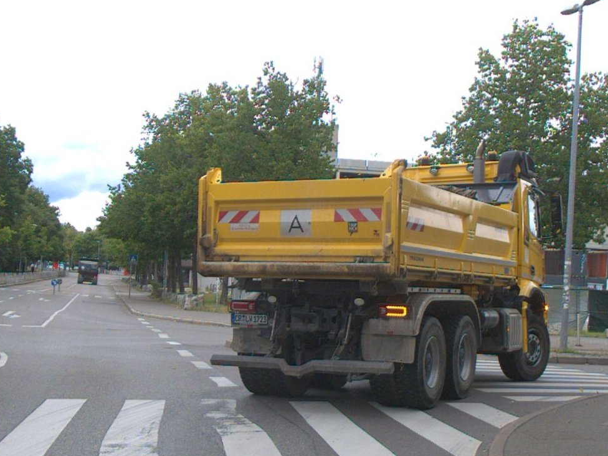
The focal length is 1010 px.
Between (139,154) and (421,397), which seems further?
(139,154)

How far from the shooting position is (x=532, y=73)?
37.6 m

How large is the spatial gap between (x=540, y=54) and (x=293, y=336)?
27.7 metres

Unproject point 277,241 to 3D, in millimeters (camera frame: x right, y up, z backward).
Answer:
(-305, -145, -11552)

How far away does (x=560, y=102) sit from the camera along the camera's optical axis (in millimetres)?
37422

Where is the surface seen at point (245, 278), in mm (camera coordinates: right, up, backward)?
(-720, -602, -12400)

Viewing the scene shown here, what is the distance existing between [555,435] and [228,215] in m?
4.43

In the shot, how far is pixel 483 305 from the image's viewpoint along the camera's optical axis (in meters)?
15.8

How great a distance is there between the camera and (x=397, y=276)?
1098 cm

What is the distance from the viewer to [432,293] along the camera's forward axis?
12104 millimetres

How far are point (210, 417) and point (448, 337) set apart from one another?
11.5 ft

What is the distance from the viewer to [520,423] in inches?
409

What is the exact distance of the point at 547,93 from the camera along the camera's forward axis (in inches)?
1513

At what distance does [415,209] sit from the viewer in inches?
446

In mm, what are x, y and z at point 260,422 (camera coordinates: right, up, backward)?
(-462, -1993, -10724)

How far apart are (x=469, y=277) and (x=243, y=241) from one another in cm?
326

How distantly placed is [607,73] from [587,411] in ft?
98.8

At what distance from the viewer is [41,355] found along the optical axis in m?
18.3

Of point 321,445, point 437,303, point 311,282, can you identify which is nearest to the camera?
point 321,445

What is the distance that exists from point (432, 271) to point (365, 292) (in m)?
0.90

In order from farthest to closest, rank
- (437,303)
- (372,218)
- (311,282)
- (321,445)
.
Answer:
1. (437,303)
2. (311,282)
3. (372,218)
4. (321,445)

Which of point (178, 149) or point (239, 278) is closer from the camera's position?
point (239, 278)
